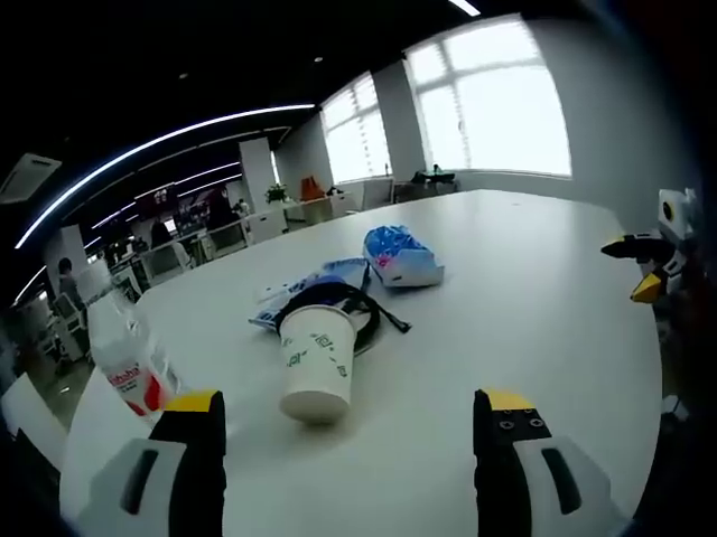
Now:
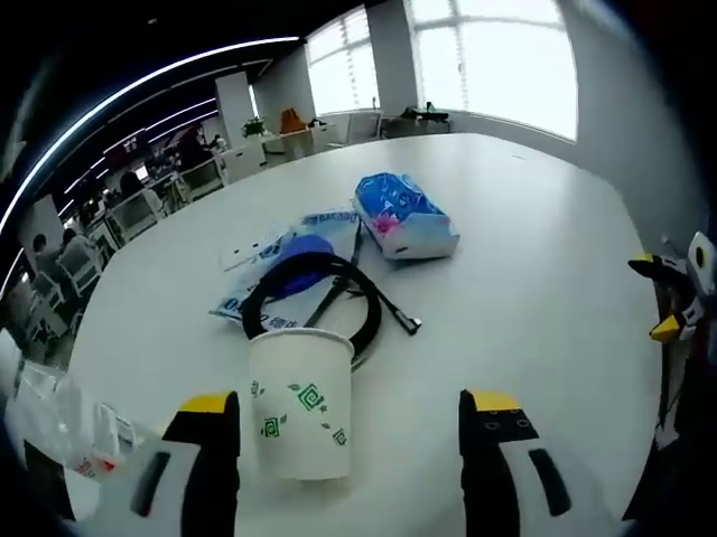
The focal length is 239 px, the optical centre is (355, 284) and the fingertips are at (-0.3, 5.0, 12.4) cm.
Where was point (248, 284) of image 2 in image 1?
[278, 307]
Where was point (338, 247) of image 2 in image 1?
[350, 281]
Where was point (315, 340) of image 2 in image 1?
[329, 313]
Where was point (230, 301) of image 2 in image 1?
[265, 315]
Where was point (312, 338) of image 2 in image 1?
[327, 312]
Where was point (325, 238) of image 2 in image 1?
[341, 277]
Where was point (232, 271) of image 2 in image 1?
[265, 302]
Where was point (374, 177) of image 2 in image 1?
[378, 229]
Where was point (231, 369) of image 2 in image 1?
[259, 362]
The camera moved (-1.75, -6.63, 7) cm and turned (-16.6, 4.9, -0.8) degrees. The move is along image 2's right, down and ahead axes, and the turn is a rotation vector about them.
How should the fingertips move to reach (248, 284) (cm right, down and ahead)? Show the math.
In image 1: (278, 307)
Lens distortion: small
With the camera's turn undone = (278, 307) rotated by (16.6, -4.9, 0.8) degrees = (253, 235)
Disparity in y = 235 - 284 = -49 px
Pixels from centre = 235 - 284 = -49 px
Depth = (focal length × move down - pixels from centre × move ahead) / disparity = (239 × (-6.63) - (-49) × 7) / (-49) = (-1584.57 - (-343)) / (-49) = -1241.57 / (-49) = 25.3 cm
Right of the camera ≈ -12.2 cm
Down from the camera ≈ 0.0 cm
From the fingertips = (right, down, depth) - fingertips = (-12.2, 0.0, 25.3) - (-0.3, 5.0, 12.4) = (-11.9, -5.0, 12.9) cm
Between the fingers? no
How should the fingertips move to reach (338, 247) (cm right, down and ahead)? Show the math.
In image 1: (350, 281)
Lens distortion: small
With the camera's turn undone = (350, 281) rotated by (16.6, -4.9, 0.8) degrees = (329, 209)
Disparity in y = 209 - 247 = -38 px
Pixels from centre = 209 - 284 = -75 px
Depth = (focal length × move down - pixels from centre × move ahead) / disparity = (239 × (-6.63) - (-75) × 7) / (-38) = (-1584.57 - (-525)) / (-38) = -1059.57 / (-38) = 27.9 cm
Right of the camera = (x - centre x) × depth / focal length = (338 - 355) × 27.9 / 239 = -2.0 cm
Down from the camera = (y - centre y) × depth / focal length = (247 - 284) × 27.9 / 239 = -4.3 cm
From the fingertips = (right, down, depth) - fingertips = (-2.0, -4.3, 27.9) - (-0.3, 5.0, 12.4) = (-1.7, -9.3, 15.5) cm
Between the fingers? no
